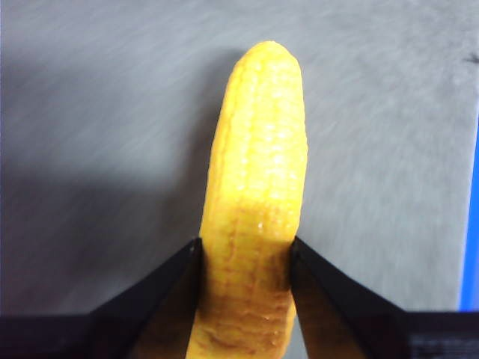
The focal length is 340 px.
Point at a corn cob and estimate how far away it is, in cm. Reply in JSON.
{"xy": [250, 222], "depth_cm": 11.7}
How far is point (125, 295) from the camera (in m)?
0.088
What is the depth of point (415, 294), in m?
0.176
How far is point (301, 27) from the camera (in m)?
0.170
